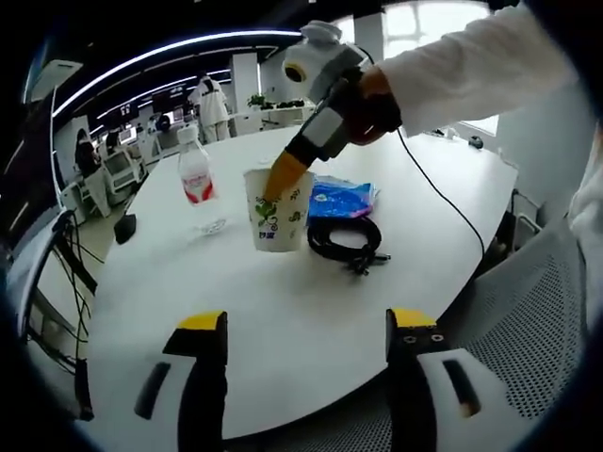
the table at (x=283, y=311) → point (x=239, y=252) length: 0.116 m
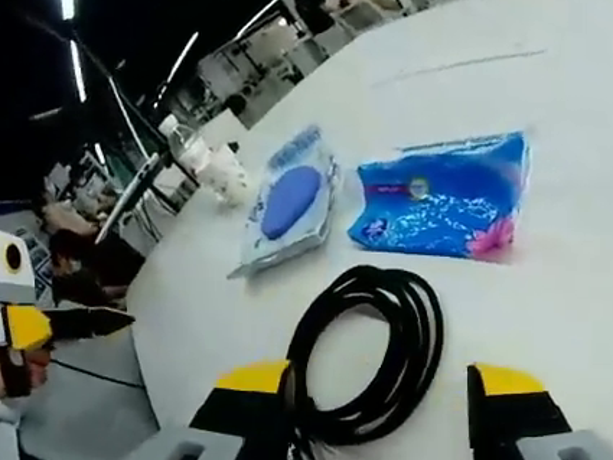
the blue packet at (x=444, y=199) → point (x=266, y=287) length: 0.170 m
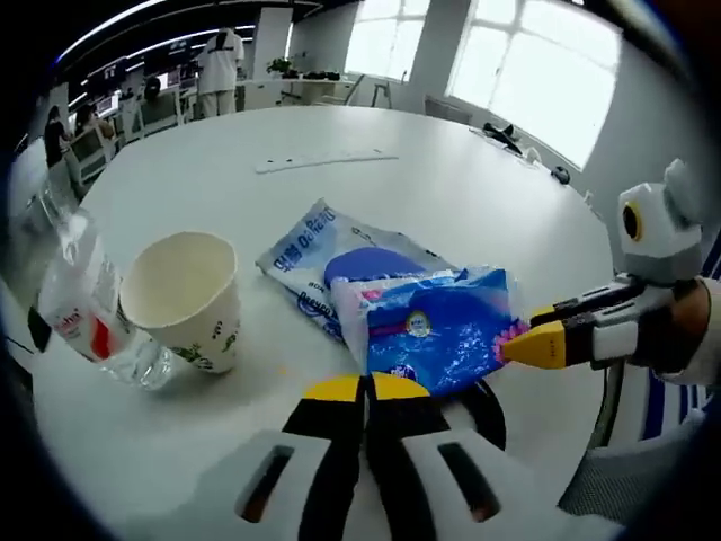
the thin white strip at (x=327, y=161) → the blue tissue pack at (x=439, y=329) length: 0.353 m
